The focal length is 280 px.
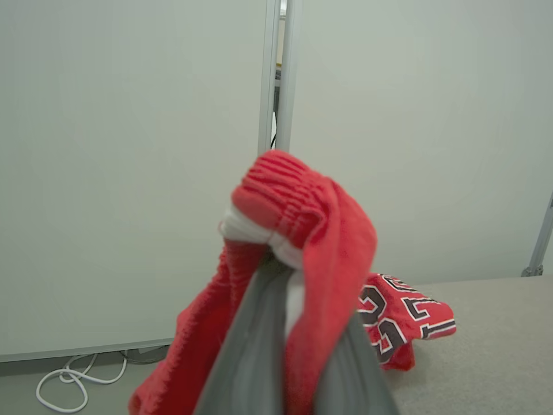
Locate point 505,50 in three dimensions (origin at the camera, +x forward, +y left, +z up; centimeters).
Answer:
(73.7, -66.4, 45.9)

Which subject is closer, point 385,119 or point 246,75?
point 246,75

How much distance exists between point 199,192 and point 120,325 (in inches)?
15.45

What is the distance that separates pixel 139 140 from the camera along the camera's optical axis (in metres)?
0.618

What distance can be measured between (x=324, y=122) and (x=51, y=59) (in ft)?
1.860

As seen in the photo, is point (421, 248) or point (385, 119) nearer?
point (385, 119)

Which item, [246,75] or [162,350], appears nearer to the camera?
[246,75]

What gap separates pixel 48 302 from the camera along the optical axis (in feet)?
2.193

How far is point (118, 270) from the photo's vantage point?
0.686 m

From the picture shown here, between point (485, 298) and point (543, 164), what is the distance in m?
0.780

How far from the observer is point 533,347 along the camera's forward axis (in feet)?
1.158

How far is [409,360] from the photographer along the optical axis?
29.4cm

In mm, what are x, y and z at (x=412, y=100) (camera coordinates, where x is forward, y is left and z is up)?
(724, -365, 290)

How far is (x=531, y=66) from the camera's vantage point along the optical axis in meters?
0.774

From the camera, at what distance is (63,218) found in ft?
2.057

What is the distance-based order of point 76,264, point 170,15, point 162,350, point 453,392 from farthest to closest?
point 162,350 → point 76,264 → point 170,15 → point 453,392

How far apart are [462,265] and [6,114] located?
1.307 metres

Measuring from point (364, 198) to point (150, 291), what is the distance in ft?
2.007

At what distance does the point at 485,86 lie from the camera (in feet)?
2.487

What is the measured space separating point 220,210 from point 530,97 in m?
1.022

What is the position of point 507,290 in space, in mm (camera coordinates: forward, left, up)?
(510, -456, -165)

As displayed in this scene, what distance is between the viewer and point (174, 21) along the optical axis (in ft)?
1.870

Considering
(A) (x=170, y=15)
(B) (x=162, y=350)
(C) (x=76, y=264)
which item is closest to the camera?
(A) (x=170, y=15)
